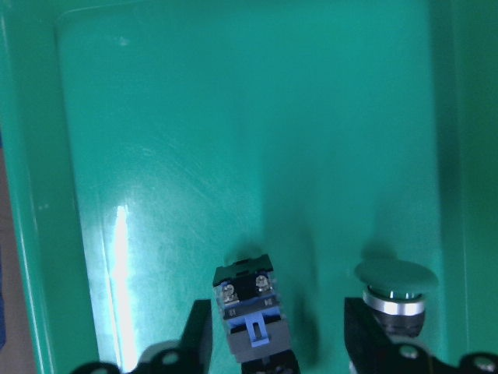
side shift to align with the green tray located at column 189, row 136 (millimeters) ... left: 45
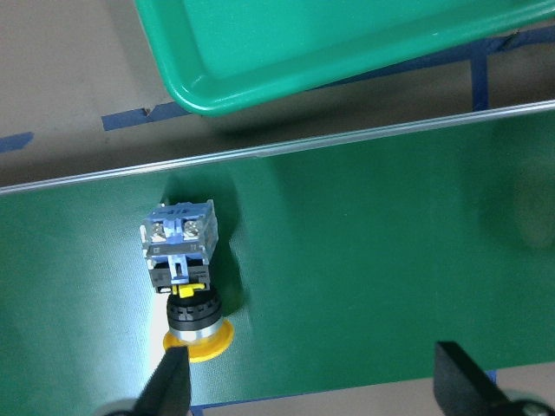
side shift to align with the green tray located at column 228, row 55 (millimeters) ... left: 44
